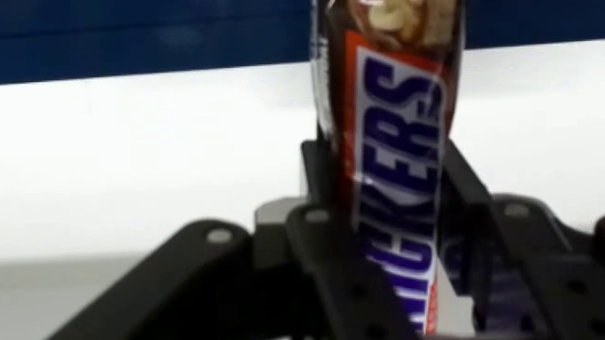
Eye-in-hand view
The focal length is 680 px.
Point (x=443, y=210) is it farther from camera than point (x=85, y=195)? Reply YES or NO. NO.
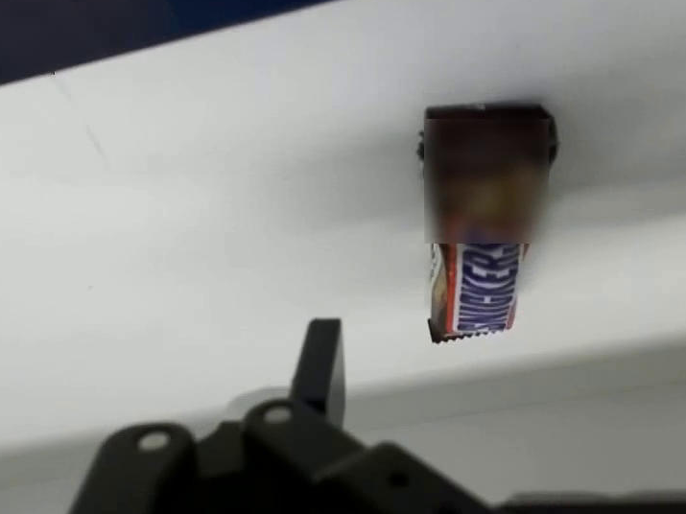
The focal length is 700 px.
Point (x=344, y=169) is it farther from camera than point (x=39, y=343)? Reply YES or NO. NO.
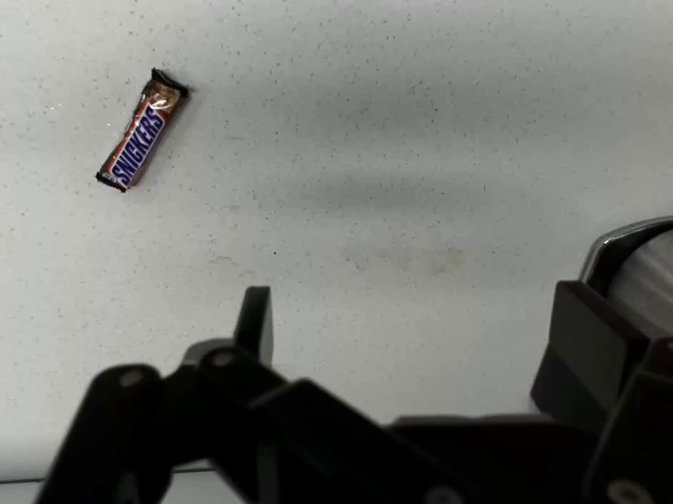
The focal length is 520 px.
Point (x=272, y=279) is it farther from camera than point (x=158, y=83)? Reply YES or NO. YES.
